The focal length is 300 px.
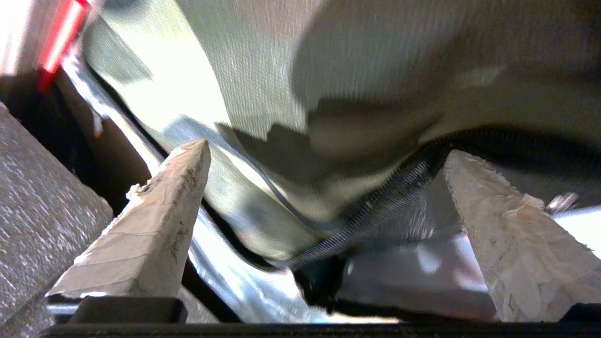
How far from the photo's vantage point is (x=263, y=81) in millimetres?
116

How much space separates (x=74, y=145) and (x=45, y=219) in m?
0.142

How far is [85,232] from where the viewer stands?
408 millimetres

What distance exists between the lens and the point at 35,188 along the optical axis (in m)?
0.374

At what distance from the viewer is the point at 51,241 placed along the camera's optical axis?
0.378m

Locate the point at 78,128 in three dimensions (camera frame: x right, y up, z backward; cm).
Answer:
(-35.4, 6.6, -47.4)

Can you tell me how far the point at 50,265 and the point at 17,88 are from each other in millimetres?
234

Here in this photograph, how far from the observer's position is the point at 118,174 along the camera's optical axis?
1.643 feet

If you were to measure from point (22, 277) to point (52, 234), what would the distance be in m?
0.053

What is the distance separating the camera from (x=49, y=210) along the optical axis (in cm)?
38.1

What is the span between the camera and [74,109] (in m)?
0.456

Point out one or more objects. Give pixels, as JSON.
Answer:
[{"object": "zipper", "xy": [375, 211]}]

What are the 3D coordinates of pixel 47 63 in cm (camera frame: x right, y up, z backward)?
(-34.1, 14.3, -40.0)

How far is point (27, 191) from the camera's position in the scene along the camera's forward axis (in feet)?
1.206
